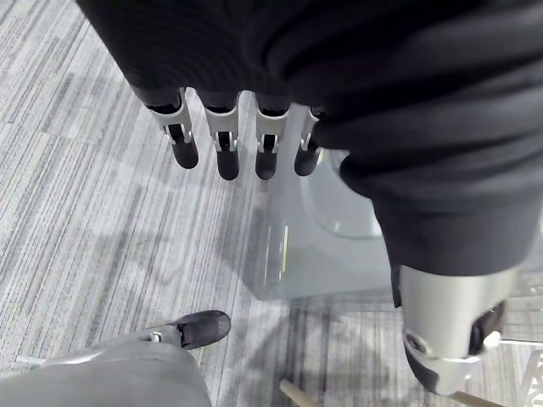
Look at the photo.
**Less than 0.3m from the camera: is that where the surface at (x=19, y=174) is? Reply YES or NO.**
NO

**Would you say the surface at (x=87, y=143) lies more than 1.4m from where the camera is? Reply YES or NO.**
NO

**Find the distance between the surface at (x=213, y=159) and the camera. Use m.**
It's about 0.668m away.

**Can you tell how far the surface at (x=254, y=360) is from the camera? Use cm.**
It's 55.0cm away.

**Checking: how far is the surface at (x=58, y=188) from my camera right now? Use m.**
Close to 0.569m.

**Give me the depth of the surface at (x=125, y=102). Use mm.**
Looks like 662mm.

